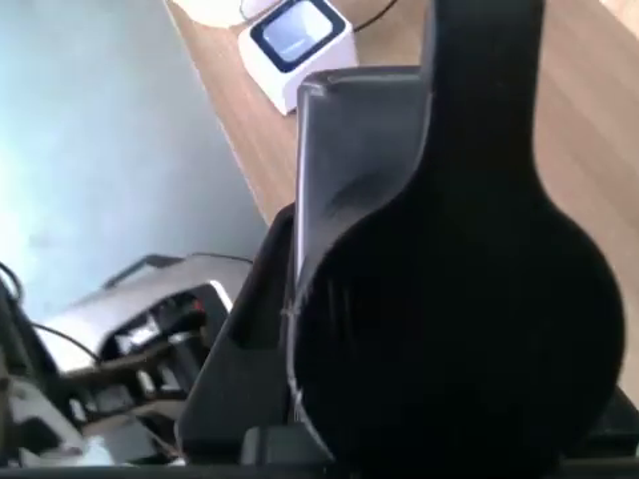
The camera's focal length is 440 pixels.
How far does the camera sit from point (37, 174) (cm)?
I'd say 137 centimetres.
Compute the depth of point (551, 127) in camera coordinates. [cm]
About 45 centimetres.
What's the depth of point (449, 248) in this frame (cm)?
Estimated at 5 centimetres.
Can you tell how far point (252, 108) is from the camera (cm)?
Looks like 51 centimetres.
Guess how far point (159, 55) is from the lens. [cm]
Close to 151 centimetres.
How far is point (449, 248) from point (551, 127) (cm)?
That's roughly 48 centimetres.
What is the true 3D distance from point (252, 108) to point (159, 55) (cm)?
It comes to 120 centimetres.
Point (141, 155) — depth (cm)?
136 centimetres, roughly.
